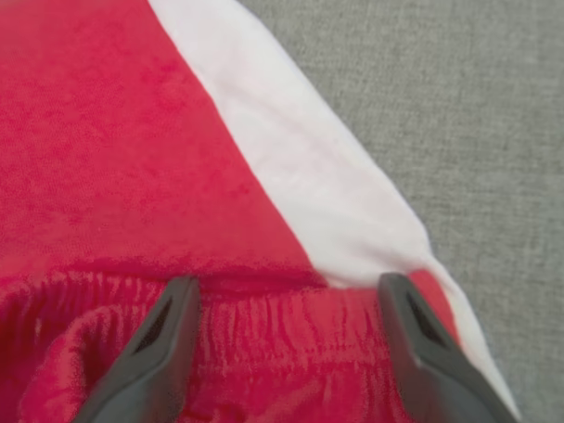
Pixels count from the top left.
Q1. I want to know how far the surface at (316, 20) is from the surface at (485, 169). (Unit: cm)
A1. About 6.0 cm.

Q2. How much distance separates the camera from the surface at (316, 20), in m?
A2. About 0.125 m.

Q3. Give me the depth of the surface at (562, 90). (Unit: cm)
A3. About 10.4 cm.

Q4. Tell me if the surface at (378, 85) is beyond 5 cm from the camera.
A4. Yes.

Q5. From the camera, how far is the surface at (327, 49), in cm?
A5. About 12.0 cm.

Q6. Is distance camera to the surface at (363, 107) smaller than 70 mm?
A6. No.

